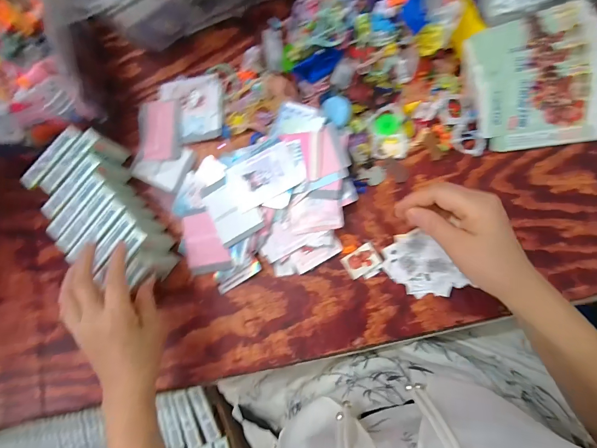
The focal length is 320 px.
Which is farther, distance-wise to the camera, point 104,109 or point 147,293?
point 104,109

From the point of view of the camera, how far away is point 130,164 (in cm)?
46.5

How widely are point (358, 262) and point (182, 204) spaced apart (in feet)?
0.821

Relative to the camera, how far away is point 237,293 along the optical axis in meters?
0.424

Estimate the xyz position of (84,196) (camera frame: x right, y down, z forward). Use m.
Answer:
(-0.266, -0.034, 0.399)

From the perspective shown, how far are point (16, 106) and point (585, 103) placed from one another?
68.3 centimetres

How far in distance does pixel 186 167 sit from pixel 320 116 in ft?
0.663

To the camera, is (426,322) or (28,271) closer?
(426,322)

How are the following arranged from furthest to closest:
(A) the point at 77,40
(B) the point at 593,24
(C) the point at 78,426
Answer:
1. (C) the point at 78,426
2. (A) the point at 77,40
3. (B) the point at 593,24

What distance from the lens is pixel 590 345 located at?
10.86 inches

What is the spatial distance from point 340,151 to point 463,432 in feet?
0.977

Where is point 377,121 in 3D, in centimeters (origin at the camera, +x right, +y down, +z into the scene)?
(10.2, -13.2, 41.6)

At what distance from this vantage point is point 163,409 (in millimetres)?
515

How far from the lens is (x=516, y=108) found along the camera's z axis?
1.240 ft

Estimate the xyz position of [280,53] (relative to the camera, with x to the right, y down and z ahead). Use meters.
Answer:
(-0.024, -0.222, 0.417)

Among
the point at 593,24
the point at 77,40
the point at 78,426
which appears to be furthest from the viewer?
the point at 78,426

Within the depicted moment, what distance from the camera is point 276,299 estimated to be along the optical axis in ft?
1.365

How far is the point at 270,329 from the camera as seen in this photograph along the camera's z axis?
41.5 centimetres

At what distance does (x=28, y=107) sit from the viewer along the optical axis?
397mm

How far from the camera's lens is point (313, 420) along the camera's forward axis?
351 mm

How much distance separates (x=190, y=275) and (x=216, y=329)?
8.1 cm

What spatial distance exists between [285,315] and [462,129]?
0.320 m
